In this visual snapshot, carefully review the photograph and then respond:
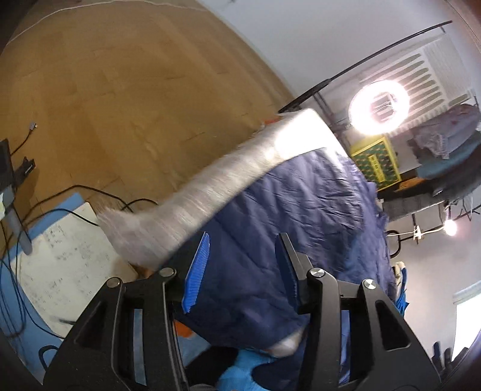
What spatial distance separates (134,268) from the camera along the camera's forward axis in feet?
1.124

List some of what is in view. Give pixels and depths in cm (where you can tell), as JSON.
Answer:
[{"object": "white board", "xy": [69, 258]}, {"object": "jacket", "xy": [288, 217], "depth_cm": 24.4}]

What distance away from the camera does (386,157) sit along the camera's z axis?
2.975 feet

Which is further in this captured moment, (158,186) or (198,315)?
(158,186)

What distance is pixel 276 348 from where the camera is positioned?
0.161 meters

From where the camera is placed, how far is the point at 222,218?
0.192 metres

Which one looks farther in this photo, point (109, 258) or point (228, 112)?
point (228, 112)

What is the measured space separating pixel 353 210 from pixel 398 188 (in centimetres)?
112.0

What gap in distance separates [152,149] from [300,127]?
0.411m

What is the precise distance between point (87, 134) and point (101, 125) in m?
0.055

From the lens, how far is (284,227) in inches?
9.20

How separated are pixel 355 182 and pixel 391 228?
1.384 m

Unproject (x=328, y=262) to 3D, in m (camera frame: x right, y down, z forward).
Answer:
(0.130, 0.103, 0.239)

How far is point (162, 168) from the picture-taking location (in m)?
0.501

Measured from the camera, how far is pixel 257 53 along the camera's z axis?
1.438 metres

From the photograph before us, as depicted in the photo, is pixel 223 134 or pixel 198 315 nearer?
pixel 198 315

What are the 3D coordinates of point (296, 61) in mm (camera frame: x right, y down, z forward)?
(512, -1189, 1307)

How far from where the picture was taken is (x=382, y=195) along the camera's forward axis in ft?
3.487
